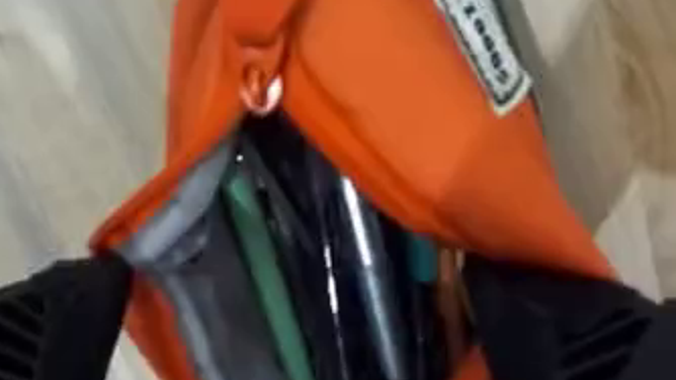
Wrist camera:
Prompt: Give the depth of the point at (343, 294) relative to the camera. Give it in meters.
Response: 0.205

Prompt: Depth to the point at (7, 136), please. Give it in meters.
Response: 0.300

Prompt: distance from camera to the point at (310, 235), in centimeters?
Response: 20.2

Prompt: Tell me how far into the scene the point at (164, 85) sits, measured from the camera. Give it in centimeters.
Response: 26.6

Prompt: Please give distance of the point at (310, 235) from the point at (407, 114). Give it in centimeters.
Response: 4.4

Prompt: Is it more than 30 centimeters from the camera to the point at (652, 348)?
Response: No.

